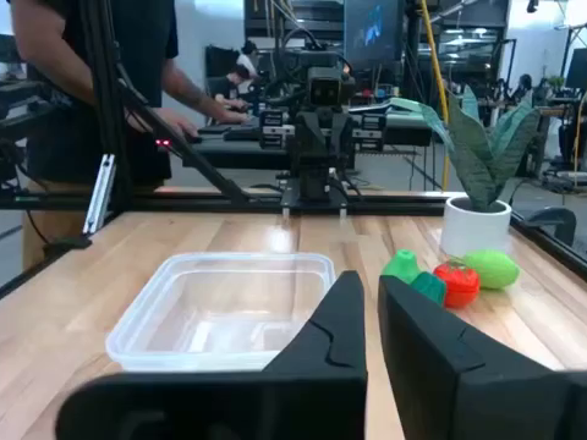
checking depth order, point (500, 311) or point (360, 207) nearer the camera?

point (500, 311)

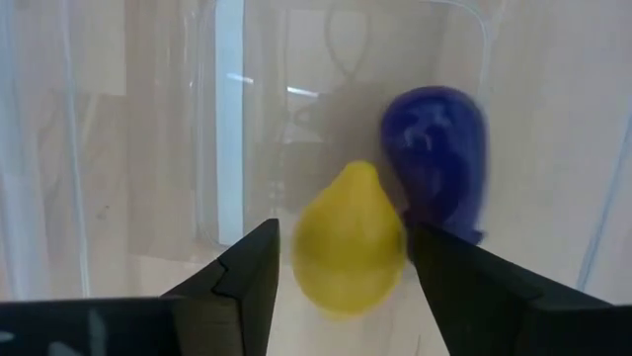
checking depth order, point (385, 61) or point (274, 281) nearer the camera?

point (274, 281)

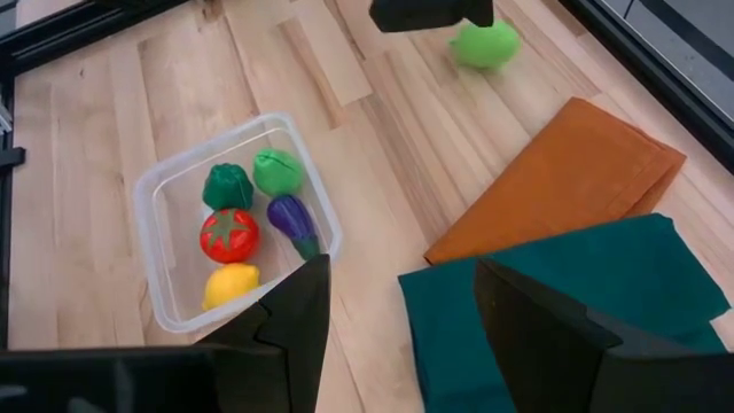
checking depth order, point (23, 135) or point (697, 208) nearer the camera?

point (697, 208)

